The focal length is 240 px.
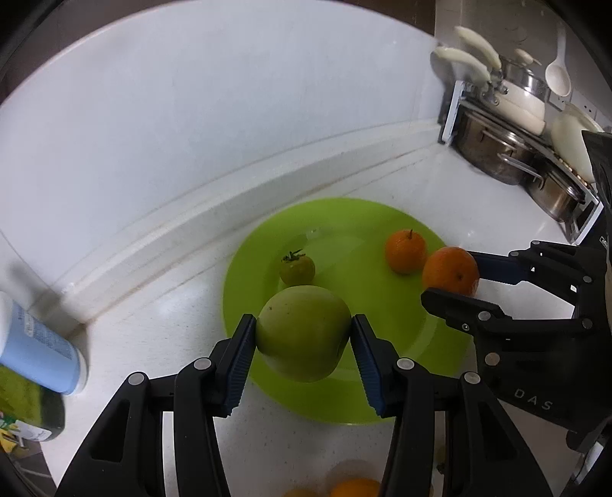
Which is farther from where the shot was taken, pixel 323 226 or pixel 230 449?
pixel 323 226

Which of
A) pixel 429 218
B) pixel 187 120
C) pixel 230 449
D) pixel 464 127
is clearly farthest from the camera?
pixel 464 127

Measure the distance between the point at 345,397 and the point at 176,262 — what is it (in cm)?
21.3

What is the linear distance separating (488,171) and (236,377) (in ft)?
1.808

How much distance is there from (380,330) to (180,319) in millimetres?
179

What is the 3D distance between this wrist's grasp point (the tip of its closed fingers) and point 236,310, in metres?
0.072

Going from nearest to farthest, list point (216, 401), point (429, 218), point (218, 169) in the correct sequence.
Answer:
point (216, 401) → point (218, 169) → point (429, 218)

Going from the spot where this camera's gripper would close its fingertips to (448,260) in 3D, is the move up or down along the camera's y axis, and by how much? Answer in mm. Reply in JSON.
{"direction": "up", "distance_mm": 34}

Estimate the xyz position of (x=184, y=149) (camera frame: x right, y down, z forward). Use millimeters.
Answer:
(-109, -101, 177)

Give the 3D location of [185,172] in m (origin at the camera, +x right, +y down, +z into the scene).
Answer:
(-0.113, -0.083, 0.193)

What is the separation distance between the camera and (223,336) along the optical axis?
7.30 inches

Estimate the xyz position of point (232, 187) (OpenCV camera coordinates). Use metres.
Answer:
(-0.075, -0.077, 0.233)

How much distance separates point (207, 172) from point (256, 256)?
0.099 metres

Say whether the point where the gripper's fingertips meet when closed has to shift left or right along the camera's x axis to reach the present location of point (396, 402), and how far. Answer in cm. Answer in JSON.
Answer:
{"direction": "right", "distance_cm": 3.1}

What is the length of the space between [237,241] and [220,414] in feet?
0.681

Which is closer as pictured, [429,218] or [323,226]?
[323,226]

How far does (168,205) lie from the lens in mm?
202

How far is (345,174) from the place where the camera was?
0.319 m

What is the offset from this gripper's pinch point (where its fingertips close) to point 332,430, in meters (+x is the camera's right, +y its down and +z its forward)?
(0.021, 0.089, 0.007)

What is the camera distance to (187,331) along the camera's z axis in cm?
18.7

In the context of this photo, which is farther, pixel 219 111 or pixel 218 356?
pixel 219 111

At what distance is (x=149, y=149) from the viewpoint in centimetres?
15.4

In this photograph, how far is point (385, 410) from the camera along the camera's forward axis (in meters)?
0.064

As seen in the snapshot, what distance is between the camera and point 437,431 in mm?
128

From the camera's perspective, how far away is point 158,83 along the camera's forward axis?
120mm

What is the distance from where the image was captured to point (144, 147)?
0.491 feet

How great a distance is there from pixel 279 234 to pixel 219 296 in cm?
8.4
